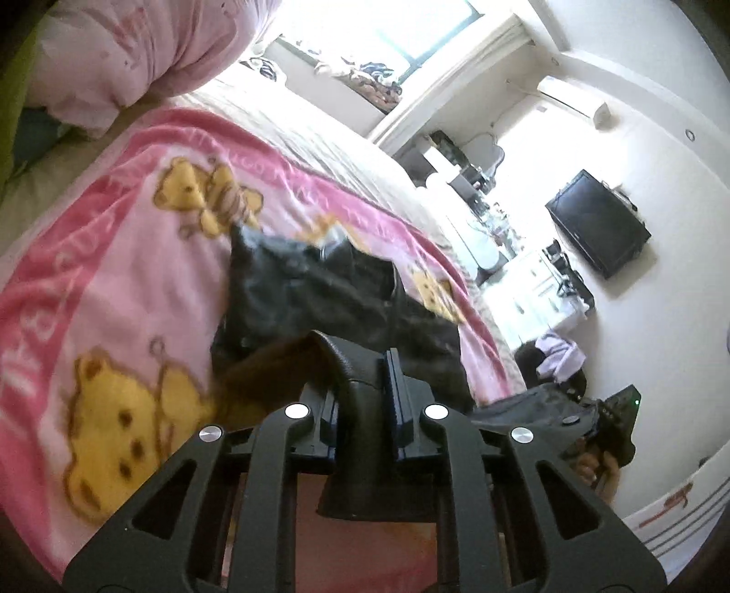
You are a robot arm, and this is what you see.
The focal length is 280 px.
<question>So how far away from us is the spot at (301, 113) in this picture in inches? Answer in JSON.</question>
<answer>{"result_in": 42.0}</answer>
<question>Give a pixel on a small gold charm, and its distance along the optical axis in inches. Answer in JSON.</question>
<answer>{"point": null, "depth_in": null}</answer>
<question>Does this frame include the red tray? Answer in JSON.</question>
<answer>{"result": false}</answer>
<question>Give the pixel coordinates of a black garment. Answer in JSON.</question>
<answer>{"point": [329, 292]}</answer>
